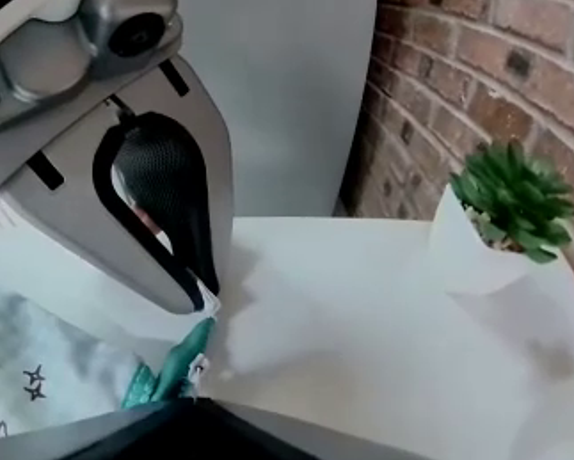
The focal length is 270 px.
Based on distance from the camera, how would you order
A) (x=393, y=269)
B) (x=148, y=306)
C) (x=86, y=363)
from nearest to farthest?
(x=86, y=363), (x=148, y=306), (x=393, y=269)

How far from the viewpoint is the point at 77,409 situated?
6.7 cm

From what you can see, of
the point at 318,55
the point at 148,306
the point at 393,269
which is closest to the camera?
the point at 148,306

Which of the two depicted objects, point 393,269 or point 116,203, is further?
point 393,269

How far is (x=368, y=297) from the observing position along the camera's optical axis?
0.154 m

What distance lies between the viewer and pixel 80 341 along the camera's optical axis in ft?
0.290

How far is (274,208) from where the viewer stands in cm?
67.9

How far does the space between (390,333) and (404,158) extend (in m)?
0.450

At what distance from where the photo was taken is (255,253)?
167 mm

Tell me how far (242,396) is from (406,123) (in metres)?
0.536

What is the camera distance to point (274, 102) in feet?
1.638

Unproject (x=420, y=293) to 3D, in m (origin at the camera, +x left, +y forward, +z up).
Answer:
(-0.081, 0.161, -0.036)

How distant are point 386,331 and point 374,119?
58.5cm

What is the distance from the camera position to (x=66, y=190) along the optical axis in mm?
84

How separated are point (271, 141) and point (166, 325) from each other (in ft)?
1.608

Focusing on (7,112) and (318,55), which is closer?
(7,112)

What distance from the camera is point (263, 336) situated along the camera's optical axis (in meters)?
0.129

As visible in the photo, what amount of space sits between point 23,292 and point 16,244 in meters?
0.060

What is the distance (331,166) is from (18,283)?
0.596 metres

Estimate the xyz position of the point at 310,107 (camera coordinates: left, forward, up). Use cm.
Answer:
(-5.2, 51.8, 23.3)

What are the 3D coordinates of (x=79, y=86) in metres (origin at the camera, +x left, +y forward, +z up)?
(0.076, 0.080, 0.061)

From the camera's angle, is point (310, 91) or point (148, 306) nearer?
point (148, 306)

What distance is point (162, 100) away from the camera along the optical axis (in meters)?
0.113
